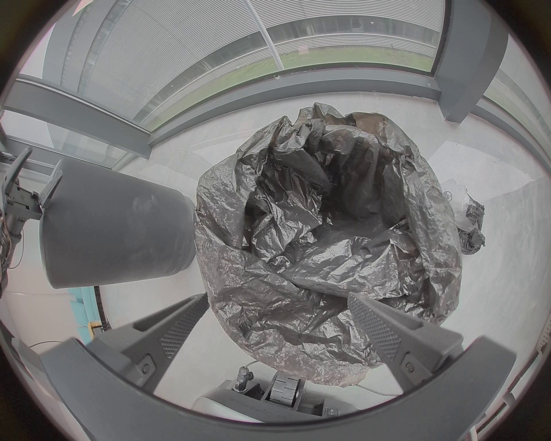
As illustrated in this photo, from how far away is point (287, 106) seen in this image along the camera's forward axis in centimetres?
38.0

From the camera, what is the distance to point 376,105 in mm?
279

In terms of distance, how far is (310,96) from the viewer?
353 mm

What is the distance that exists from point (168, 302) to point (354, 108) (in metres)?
0.974

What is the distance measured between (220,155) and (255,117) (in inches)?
6.74

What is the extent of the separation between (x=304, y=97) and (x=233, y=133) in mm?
255

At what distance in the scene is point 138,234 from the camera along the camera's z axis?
27.6cm

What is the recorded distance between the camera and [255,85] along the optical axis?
1.307 ft

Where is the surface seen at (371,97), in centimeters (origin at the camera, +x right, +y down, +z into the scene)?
(25.7, -32.9, 28.4)

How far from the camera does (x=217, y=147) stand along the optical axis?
47.2cm

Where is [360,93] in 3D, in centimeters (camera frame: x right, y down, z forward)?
(23.5, -34.7, 29.5)

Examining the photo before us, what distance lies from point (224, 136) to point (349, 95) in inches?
16.44

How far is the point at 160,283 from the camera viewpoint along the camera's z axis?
56.6 centimetres

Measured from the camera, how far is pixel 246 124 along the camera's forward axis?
431 mm

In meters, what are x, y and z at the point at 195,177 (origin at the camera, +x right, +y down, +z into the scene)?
(-0.301, -0.164, 0.508)

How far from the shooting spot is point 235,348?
38.6 cm
